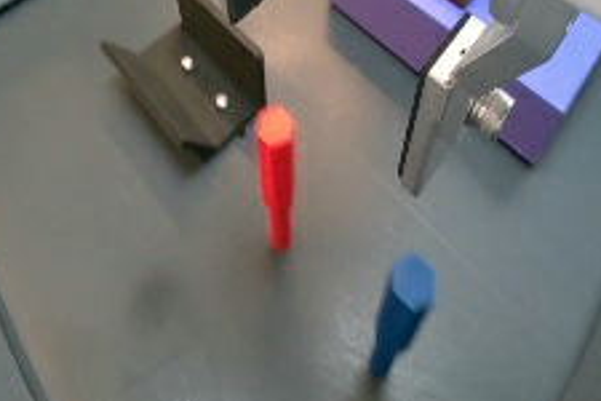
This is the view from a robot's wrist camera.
the red peg longest visible dimension: 10 cm
the red peg grip opening: 2 cm
